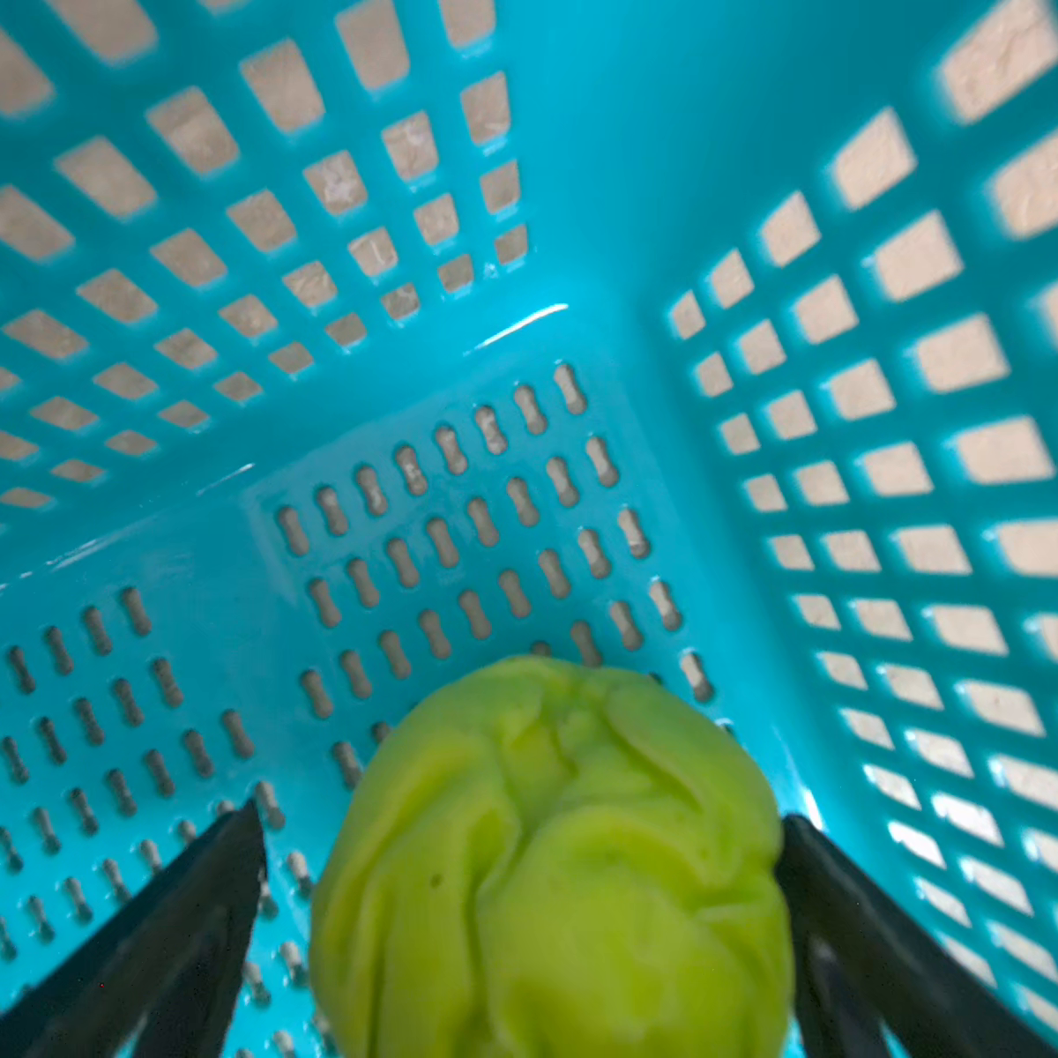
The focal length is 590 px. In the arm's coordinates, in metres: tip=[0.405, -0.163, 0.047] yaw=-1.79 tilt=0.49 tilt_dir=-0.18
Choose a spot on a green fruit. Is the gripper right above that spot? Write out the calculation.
Green fruit: at (551, 901)
Where the gripper would land: (510, 853)
Offset right in the picture ≈ 0.005 m
Offset up in the picture ≈ 0.008 m (measured in the arm's xy plane; from this camera angle, the point appears below the landing spot)
Picture right, in the arm's axes = (cos(yaw), sin(yaw)) = (cos(-1.79), sin(-1.79)) = (-0.217, -0.976)
Picture up, in the arm's axes = (-sin(yaw), cos(yaw)) = (0.976, -0.217)
Move = offset right × picture right + offset up × picture up = 0.005 × (-0.217, -0.976) + 0.008 × (0.976, -0.217) = (0.007, -0.007) m
Target = tip + move = (0.405, -0.163) + (0.007, -0.007) = (0.412, -0.170) m
Distance to move = √(0.007² + (-0.007)²) = 0.010 m
Lined up (within 0.02 m)? 0.010 < 0.02, so yes
